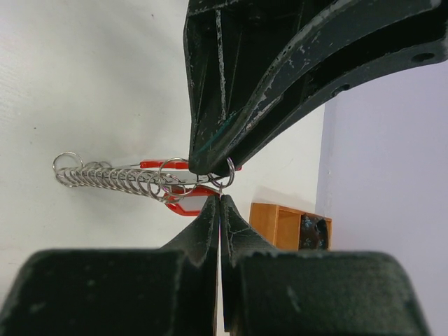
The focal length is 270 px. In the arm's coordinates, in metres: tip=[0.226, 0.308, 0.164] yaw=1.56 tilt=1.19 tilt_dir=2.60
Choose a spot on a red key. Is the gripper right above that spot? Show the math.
Red key: pixel (183, 207)
Where the gripper would land: (182, 197)
Gap right in the picture ≈ 0.006 m
Gap up in the picture ≈ -0.007 m
Picture right, in the arm's axes = (cos(yaw), sin(yaw)) = (cos(1.56), sin(1.56)) = (0.011, 1.000)
Picture up, in the arm's axes = (-sin(yaw), cos(yaw)) = (-1.000, 0.011)
Move = gap right × picture right + gap up × picture up = 0.006 × (0.011, 1.000) + (-0.007) × (-1.000, 0.011) = (0.007, 0.006) m
Goal = tip + move = (0.226, 0.308) + (0.007, 0.006) = (0.233, 0.314) m
Distance to move = √(0.007² + 0.006²) = 0.009 m
Lined up (within 0.02 m)? 0.009 < 0.02, so yes
